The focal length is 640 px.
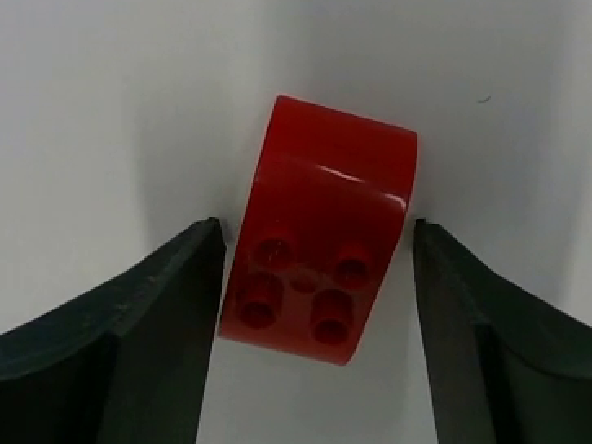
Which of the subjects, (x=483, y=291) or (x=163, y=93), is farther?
(x=163, y=93)

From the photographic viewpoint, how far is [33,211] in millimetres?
155

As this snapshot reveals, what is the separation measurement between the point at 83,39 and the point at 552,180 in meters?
0.10

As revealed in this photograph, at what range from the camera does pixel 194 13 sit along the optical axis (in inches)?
4.95

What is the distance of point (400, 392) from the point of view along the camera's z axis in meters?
0.17

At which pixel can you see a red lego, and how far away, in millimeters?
(328, 175), 124 millimeters

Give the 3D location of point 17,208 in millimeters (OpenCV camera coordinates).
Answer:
(-65, -4, 155)

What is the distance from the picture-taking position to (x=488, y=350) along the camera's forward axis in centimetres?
7.7

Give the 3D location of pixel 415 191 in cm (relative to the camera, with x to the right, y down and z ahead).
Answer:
(2.7, -0.7, 14.2)

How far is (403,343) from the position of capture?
0.17 metres

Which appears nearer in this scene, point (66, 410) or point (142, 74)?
point (66, 410)

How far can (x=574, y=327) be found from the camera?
0.09 meters

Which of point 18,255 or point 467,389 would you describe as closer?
point 467,389

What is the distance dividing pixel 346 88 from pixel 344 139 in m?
0.01

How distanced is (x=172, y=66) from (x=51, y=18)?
0.084 ft

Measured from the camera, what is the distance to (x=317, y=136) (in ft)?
0.41

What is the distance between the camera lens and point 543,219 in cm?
14.2

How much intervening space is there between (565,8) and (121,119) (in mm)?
95
